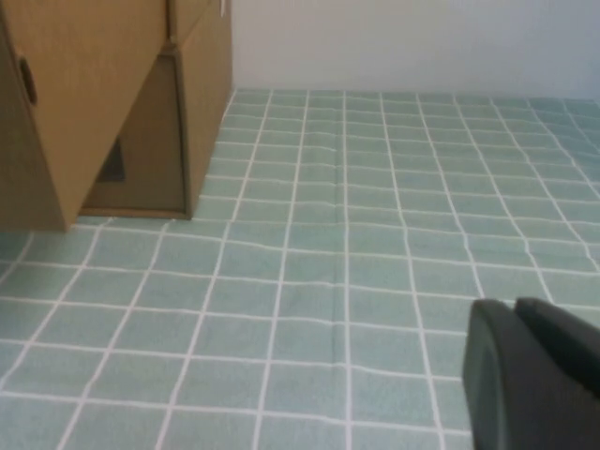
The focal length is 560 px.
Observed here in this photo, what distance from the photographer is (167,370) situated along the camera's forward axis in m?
0.334

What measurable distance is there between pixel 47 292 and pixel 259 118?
0.364 m

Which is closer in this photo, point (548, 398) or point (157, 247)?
point (548, 398)

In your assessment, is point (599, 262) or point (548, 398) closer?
point (548, 398)

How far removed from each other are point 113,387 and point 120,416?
0.071 feet

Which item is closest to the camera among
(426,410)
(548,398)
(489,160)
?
(548,398)

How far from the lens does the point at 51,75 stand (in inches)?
8.69

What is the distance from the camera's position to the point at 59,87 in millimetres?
230

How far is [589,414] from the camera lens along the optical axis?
7.5 centimetres

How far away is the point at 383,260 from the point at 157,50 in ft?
0.737

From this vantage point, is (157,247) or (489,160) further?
(489,160)

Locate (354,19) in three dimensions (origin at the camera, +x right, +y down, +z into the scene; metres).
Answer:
(0.077, -0.262, 0.703)

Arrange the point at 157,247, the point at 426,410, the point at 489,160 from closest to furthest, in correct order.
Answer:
the point at 426,410 < the point at 157,247 < the point at 489,160

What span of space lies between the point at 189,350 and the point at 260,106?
0.434 meters

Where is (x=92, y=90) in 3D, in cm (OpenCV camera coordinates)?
(-9.3, -6.6, 26.7)

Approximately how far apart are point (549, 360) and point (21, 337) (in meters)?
0.338

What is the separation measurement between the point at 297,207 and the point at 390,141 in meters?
0.192

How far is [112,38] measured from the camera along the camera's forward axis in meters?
0.286

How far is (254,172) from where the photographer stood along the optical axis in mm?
561

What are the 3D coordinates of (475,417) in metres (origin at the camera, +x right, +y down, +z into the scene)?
(0.035, 0.036, 0.109)

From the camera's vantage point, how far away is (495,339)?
3.80 inches

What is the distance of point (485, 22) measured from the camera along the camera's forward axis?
2.287 ft

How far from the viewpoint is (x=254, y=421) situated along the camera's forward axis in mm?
306
